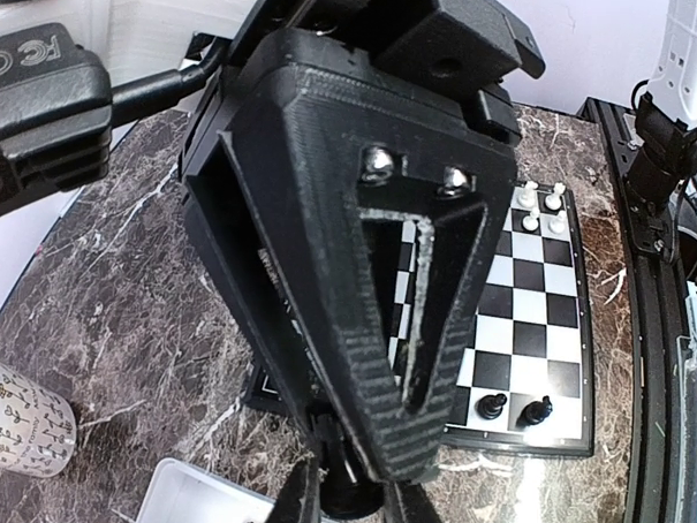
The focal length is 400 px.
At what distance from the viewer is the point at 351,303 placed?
0.223ft

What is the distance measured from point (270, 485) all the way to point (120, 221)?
356mm

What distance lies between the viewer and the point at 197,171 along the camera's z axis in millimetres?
94

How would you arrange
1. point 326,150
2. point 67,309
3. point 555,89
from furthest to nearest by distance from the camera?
point 555,89, point 67,309, point 326,150

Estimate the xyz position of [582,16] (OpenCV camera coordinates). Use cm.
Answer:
(34.0, -35.5, 42.9)

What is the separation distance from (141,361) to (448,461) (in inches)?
11.21

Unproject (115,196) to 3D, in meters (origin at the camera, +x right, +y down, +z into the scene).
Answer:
(-0.311, -0.088, 0.463)

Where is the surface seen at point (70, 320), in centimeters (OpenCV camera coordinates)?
(-30.6, 6.5, 35.9)

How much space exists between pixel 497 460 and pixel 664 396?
0.586 ft

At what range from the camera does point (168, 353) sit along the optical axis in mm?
334

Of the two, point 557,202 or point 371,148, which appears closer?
point 371,148

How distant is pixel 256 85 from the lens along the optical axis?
63mm

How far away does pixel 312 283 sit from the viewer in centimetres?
6.6

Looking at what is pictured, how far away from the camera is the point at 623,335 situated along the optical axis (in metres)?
0.308

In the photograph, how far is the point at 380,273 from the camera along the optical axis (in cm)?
12.2

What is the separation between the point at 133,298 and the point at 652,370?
1.704 feet

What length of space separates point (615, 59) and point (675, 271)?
347 millimetres

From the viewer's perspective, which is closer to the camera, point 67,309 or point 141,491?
point 141,491

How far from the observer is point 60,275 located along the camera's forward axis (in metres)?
0.395

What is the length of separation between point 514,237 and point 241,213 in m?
0.321

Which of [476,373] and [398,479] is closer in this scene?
[398,479]

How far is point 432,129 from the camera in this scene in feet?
0.243

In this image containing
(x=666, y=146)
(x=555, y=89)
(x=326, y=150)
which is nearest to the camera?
(x=326, y=150)
